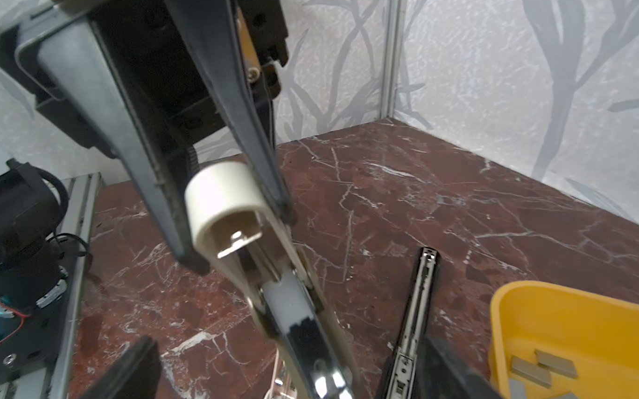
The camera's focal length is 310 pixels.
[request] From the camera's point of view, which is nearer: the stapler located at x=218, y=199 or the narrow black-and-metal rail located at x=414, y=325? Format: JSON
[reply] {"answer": "stapler"}
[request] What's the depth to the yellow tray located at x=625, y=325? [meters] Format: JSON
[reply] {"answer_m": 0.299}
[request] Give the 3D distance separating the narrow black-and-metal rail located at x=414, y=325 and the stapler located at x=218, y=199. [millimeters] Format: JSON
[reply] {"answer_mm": 288}
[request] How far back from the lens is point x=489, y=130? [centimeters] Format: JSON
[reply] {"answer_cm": 67.8}
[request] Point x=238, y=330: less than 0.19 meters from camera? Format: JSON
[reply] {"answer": false}
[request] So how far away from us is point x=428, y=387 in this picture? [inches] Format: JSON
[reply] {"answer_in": 3.8}
